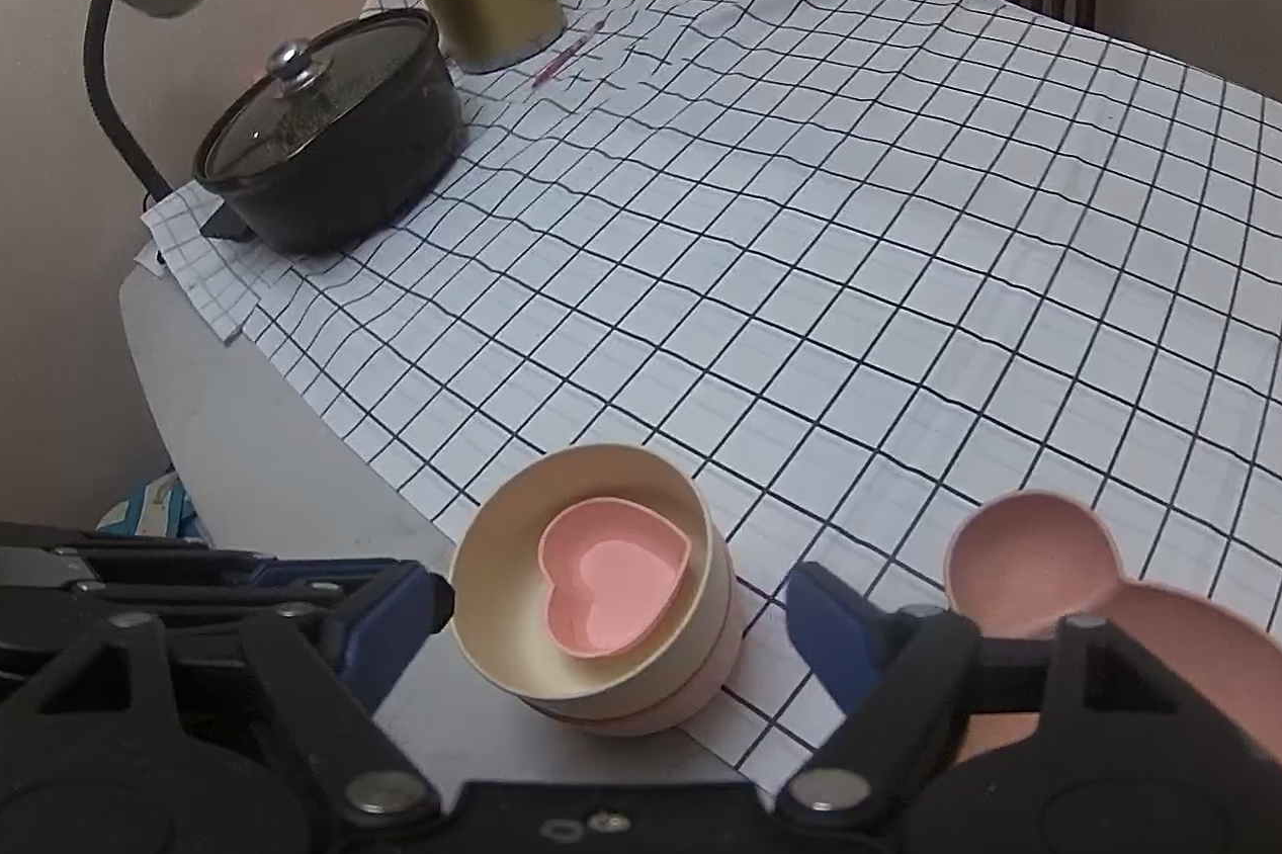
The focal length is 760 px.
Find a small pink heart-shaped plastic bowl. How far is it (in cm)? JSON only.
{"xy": [614, 583], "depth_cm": 32.8}
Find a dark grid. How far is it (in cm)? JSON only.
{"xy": [882, 277], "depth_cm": 44.0}
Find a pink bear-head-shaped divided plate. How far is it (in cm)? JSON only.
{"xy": [1212, 650], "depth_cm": 21.3}
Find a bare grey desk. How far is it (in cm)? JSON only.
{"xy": [242, 436], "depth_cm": 55.2}
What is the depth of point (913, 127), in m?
0.514
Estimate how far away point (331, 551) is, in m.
0.452
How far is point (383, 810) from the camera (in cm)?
5.3
